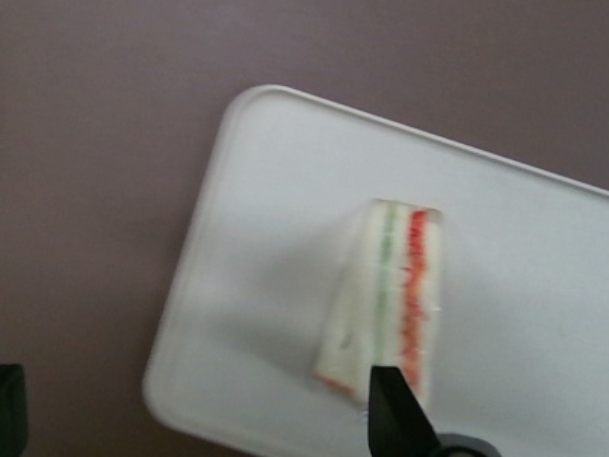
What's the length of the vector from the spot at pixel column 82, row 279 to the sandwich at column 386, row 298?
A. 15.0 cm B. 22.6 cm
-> B
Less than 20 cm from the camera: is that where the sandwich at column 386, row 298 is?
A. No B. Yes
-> A
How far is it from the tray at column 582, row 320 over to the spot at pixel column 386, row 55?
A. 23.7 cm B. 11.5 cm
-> A
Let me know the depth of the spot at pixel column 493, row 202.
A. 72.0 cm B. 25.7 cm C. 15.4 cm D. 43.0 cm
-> D
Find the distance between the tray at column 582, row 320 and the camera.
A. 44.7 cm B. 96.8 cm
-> A
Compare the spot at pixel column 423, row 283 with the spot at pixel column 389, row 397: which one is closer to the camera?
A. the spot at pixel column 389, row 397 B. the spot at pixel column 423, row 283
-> A
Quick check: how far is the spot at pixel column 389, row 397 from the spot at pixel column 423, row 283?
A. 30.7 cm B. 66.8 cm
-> A
